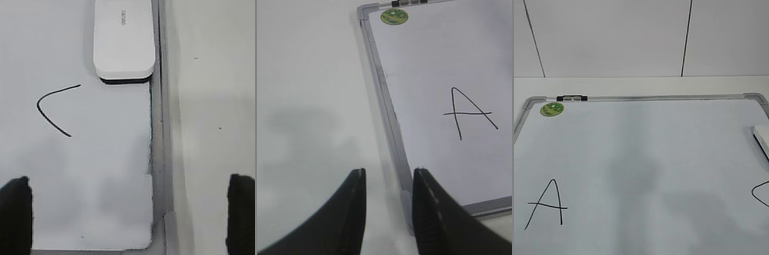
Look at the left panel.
Along the approach direction, how far must the gripper still advance to reach the eraser at (124, 33)? 29.3 centimetres.
